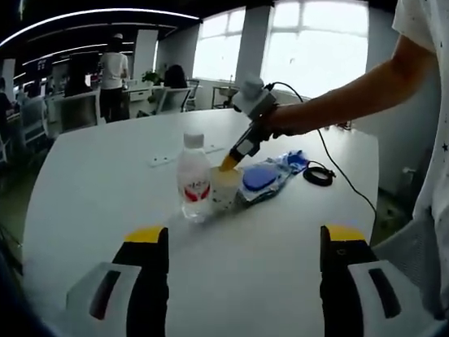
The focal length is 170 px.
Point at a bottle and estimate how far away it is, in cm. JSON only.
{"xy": [193, 177], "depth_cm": 26.1}
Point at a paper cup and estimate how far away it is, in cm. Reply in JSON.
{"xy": [226, 182], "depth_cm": 32.2}
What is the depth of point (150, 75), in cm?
301.8
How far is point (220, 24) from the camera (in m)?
3.301
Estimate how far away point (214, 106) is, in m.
3.325
